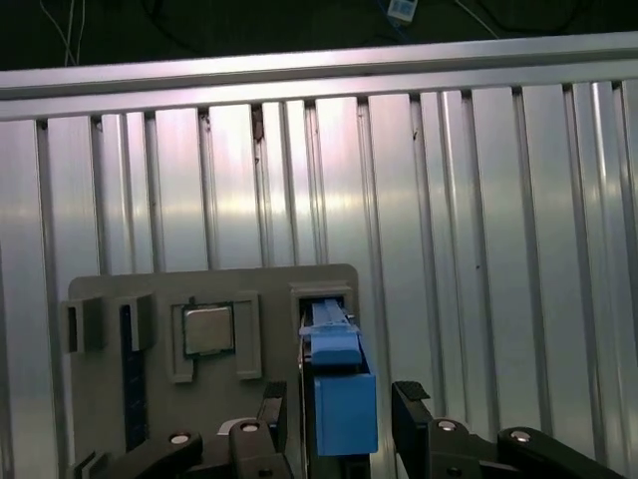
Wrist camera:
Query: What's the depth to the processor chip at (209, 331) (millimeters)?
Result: roughly 273mm
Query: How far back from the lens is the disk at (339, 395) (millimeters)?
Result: roughly 133mm
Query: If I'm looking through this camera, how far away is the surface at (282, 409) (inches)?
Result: roughly 5.1in
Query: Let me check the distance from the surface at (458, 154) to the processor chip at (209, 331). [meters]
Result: roughly 0.224m
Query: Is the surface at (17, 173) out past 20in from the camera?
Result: no
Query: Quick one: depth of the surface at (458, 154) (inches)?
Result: roughly 11.8in
